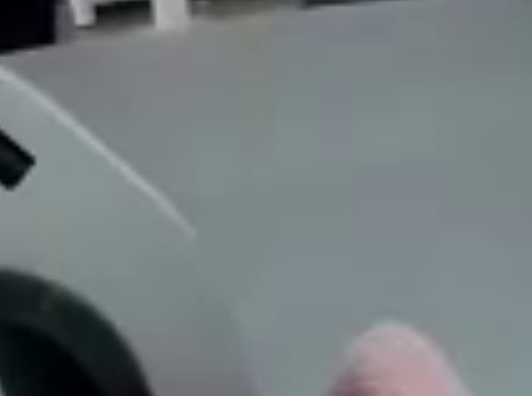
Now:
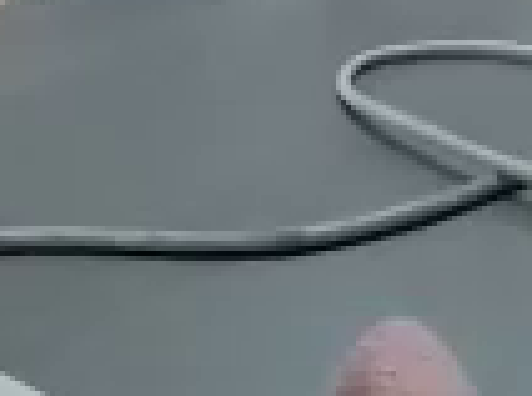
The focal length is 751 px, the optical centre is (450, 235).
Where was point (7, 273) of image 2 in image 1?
out of view
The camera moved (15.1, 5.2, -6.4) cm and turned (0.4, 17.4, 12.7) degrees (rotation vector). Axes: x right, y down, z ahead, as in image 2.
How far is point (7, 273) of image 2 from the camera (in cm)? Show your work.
In image 1: out of view, so can't triangulate
Depth ≈ 24.4 cm
